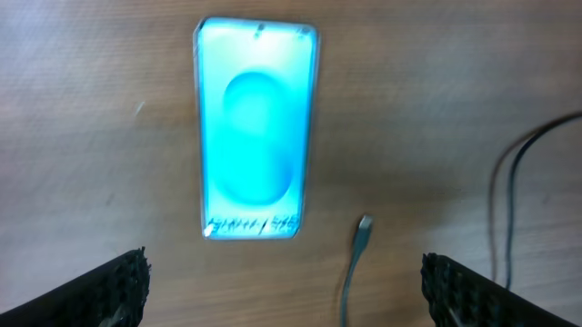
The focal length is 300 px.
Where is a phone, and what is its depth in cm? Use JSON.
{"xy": [255, 54], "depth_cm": 17.4}
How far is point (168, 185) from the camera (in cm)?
20.4
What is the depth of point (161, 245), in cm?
22.0
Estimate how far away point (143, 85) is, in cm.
17.8
